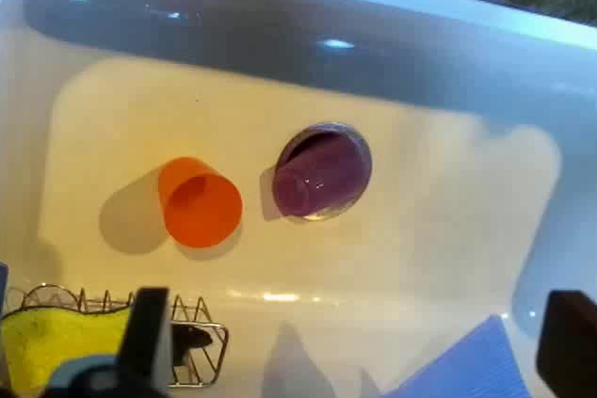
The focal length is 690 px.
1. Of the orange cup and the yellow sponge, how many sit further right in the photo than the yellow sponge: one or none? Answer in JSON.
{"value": "one"}
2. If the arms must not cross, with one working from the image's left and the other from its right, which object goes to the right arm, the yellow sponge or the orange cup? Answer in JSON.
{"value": "the orange cup"}
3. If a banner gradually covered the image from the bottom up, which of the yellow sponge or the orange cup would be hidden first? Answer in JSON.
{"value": "the yellow sponge"}
